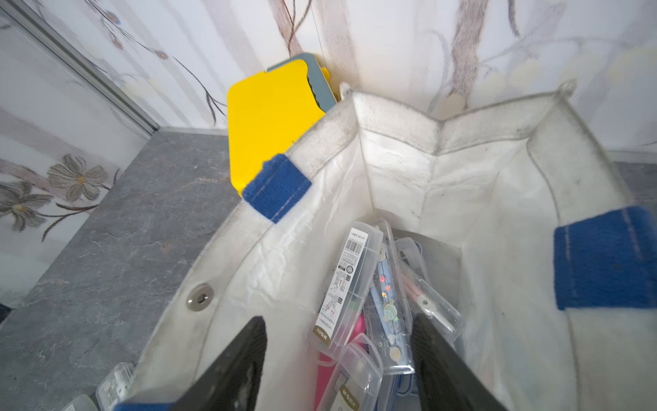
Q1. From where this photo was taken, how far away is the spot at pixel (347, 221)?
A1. Along the camera's viewing axis, the spot at pixel (347, 221) is 9.7 inches out.

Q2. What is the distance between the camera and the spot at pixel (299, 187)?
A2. The range from the camera to the spot at pixel (299, 187) is 6.7 inches.

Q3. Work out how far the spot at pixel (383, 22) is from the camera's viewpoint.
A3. The depth of the spot at pixel (383, 22) is 12.4 inches.

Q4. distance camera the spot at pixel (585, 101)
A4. The spot at pixel (585, 101) appears at a camera distance of 12.1 inches.

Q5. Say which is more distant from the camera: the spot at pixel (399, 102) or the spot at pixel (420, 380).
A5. As for the spot at pixel (399, 102) and the spot at pixel (420, 380), the farther away is the spot at pixel (399, 102).

